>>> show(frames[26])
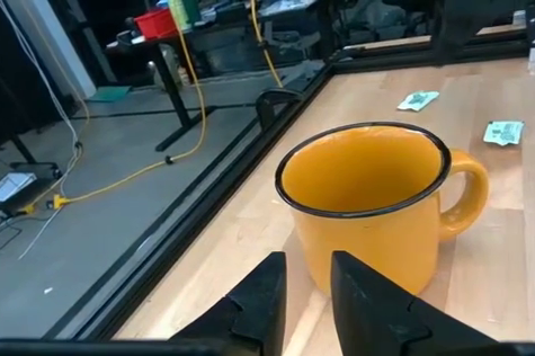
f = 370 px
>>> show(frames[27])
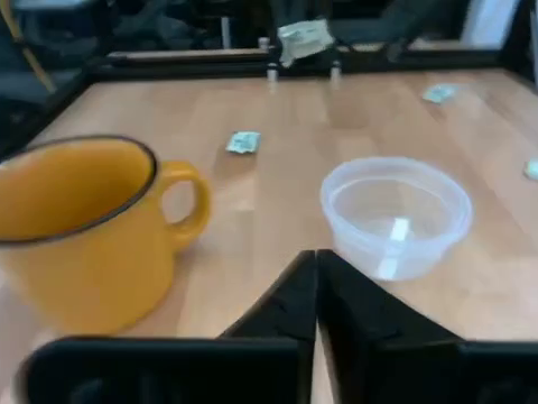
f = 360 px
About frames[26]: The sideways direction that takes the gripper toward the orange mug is right.
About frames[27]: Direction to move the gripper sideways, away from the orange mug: right.
